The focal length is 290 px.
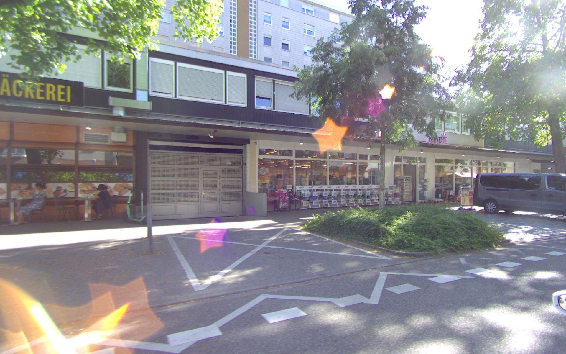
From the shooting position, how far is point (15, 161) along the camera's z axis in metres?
12.0

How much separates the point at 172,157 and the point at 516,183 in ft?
51.9

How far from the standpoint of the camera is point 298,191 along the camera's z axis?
49.0 ft

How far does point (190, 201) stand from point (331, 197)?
286 inches

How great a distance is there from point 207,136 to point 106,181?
447 centimetres

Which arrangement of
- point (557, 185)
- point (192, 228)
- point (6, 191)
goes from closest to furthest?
point (192, 228) < point (6, 191) < point (557, 185)

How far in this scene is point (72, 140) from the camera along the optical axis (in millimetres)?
11104

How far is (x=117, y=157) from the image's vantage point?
13.6 m

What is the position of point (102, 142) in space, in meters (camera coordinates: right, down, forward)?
(-7.20, -1.37, 11.43)

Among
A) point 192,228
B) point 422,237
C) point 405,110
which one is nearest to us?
point 422,237

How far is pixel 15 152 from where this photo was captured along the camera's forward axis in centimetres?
1194

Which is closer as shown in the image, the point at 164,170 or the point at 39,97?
the point at 39,97

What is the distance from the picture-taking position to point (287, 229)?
9158 millimetres

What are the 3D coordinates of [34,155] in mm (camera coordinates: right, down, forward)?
(-10548, -940, 12232)

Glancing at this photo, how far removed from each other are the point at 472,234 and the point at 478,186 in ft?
30.4

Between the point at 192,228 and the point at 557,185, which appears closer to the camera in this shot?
the point at 192,228

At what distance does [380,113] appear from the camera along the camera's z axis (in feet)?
28.0

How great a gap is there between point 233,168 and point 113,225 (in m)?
6.18

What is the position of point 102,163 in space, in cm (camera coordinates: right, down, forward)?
(-844, -69, 1340)

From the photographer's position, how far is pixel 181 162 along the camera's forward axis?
43.4ft

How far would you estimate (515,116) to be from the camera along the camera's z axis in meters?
14.9

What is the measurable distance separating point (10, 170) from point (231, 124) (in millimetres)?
8333
